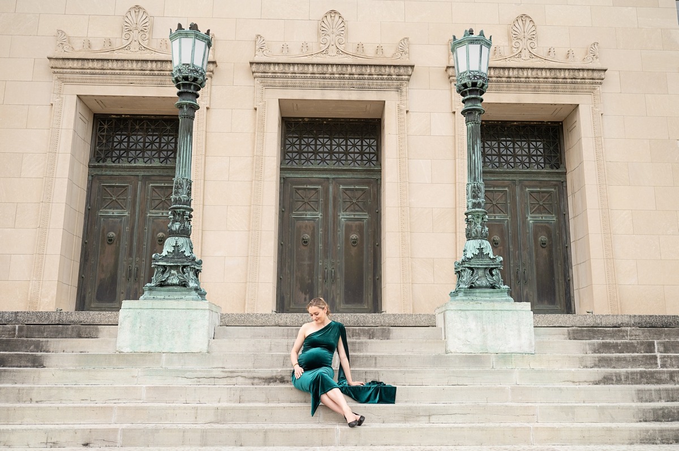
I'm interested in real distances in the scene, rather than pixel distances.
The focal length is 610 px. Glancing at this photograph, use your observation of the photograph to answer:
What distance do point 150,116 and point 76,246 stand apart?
3564mm

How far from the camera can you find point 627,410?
284 inches

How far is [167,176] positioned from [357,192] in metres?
4.55

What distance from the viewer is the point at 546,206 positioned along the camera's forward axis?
14.8 m

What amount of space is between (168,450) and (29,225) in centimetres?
866

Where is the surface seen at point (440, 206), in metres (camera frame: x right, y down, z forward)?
(2.24, -0.42, 13.54)

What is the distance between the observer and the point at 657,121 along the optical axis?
1404 cm

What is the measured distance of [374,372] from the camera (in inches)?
308

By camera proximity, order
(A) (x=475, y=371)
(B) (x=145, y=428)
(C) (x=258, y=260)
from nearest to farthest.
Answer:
(B) (x=145, y=428), (A) (x=475, y=371), (C) (x=258, y=260)

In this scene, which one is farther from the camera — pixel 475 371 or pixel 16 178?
pixel 16 178

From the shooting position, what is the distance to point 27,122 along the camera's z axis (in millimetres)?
13594

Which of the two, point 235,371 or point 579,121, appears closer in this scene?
point 235,371

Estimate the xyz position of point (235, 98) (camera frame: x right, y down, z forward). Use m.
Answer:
(-2.35, -2.88, 13.86)

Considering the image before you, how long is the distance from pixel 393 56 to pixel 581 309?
7141 millimetres

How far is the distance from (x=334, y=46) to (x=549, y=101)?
509 cm

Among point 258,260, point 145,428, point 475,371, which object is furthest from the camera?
point 258,260

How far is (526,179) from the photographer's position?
1484cm

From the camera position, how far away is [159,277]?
8641 millimetres

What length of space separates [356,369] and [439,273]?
5756mm

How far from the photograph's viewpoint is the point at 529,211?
1470 cm

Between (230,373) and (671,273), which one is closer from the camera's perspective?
(230,373)

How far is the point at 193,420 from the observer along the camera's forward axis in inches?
276

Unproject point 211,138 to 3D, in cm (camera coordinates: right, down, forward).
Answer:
(-287, -194, 1367)
